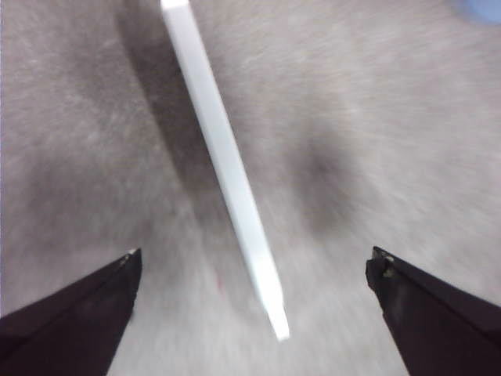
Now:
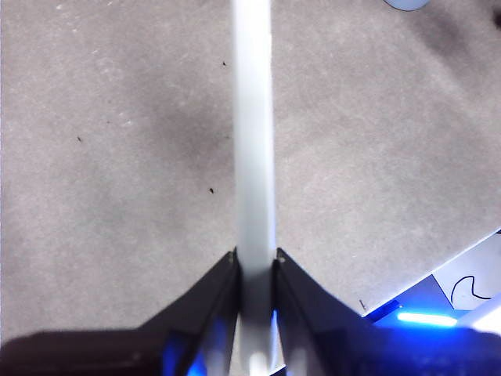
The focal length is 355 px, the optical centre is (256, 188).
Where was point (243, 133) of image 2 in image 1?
moved
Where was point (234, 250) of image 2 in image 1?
on the gripper
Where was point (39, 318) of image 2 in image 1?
out of view
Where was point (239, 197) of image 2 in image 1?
moved
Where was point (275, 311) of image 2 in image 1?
on the gripper
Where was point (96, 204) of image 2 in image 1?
out of view
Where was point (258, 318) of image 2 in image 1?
moved
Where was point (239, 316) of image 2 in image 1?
on the gripper
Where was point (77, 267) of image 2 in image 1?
out of view
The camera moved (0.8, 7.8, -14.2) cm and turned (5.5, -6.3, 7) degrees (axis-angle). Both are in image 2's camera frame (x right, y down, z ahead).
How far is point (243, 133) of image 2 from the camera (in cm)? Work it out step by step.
Match in image 1: it moved, so can't triangulate
Depth by eye ≈ 10.7 cm
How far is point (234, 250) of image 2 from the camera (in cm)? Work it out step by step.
Match in image 1: it moves with the camera, so can't triangulate
Depth by eye ≈ 12.7 cm
